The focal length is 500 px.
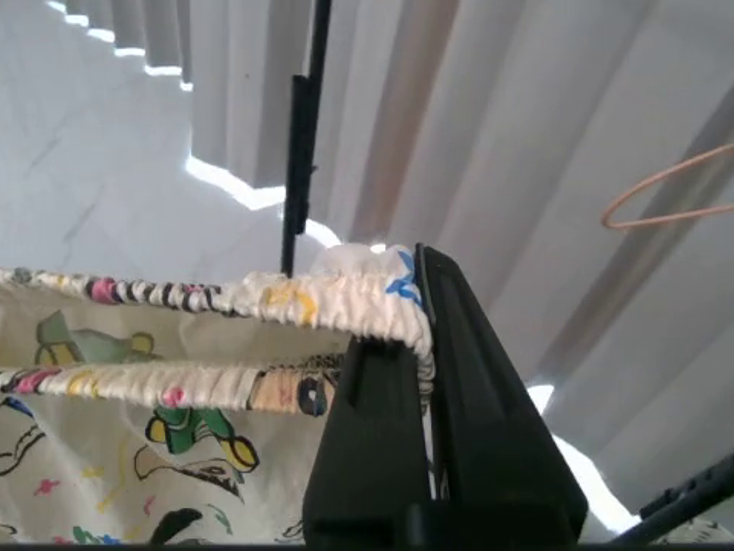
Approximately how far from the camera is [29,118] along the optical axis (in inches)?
64.71

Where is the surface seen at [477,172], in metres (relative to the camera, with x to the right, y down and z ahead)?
(0.245, -0.228, 1.086)

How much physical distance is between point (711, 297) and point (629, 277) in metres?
0.136

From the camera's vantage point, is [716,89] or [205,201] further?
[205,201]

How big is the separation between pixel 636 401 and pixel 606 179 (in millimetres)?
466

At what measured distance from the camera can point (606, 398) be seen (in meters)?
1.051

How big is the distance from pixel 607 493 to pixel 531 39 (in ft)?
3.323

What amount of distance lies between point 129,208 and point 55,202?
0.202m

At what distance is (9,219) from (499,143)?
1.313 meters

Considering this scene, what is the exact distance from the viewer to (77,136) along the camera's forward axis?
163.4cm

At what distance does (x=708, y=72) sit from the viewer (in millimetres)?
715

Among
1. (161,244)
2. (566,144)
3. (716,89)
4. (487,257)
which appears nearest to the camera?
(716,89)

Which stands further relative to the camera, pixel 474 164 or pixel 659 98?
pixel 474 164

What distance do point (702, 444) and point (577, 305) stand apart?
0.354 m

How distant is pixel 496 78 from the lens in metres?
0.970

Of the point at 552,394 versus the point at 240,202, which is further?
the point at 240,202

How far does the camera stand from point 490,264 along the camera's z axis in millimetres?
1131

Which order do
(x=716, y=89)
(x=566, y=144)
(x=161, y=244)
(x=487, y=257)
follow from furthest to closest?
(x=161, y=244), (x=487, y=257), (x=566, y=144), (x=716, y=89)

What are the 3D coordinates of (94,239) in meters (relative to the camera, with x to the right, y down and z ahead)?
(-0.763, -0.101, 1.377)

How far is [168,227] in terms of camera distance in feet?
4.805

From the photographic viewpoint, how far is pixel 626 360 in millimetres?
980

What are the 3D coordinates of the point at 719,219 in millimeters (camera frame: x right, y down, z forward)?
(567, -90, 779)

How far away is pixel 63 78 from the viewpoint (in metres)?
1.818
